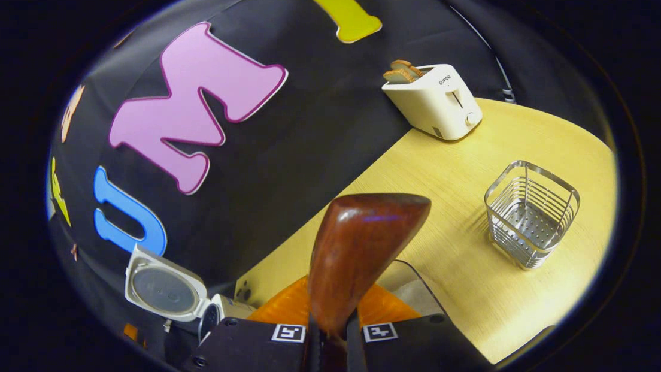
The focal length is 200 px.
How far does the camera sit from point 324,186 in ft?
1.650

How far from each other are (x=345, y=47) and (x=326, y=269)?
0.462 m

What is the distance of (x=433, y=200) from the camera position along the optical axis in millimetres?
317

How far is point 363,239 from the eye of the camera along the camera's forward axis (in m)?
0.060

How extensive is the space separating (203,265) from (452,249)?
674mm

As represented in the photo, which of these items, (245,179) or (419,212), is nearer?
(419,212)

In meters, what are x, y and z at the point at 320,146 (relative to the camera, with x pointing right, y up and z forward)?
(-0.024, 0.103, 0.434)

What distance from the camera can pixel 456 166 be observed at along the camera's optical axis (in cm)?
31.8

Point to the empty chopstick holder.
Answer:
[531, 214]

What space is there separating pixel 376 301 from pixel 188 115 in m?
0.414

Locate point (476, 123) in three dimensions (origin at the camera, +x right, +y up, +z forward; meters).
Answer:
(0.300, 0.148, 0.290)

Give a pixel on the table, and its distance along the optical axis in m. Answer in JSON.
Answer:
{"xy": [463, 163], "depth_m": 0.308}

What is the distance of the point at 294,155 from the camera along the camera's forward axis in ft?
1.379

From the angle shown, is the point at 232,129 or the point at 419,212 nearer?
the point at 419,212

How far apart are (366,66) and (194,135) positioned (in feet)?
1.346

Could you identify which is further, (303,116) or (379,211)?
(303,116)

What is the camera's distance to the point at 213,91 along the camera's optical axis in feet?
0.875

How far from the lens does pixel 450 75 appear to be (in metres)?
0.246

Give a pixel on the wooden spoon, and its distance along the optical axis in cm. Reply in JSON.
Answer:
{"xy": [361, 247], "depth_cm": 6.0}

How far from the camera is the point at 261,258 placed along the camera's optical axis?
581mm
